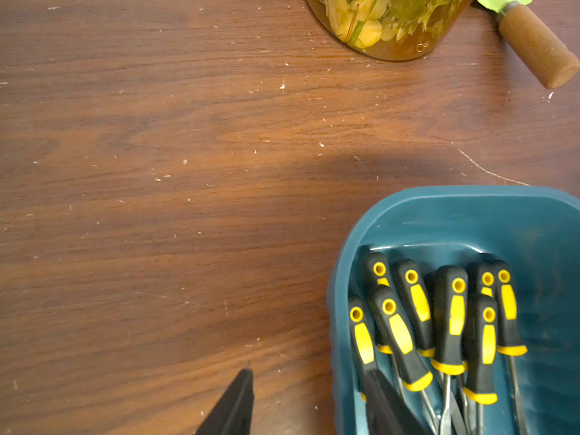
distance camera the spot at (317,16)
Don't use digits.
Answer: Two hundred fourteen millimetres.
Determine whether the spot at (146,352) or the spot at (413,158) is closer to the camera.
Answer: The spot at (146,352).
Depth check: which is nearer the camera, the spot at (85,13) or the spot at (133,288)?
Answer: The spot at (133,288).
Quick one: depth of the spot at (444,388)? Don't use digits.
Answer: One hundred thirty-nine millimetres.
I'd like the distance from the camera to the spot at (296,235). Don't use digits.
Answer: One hundred seventy-one millimetres.
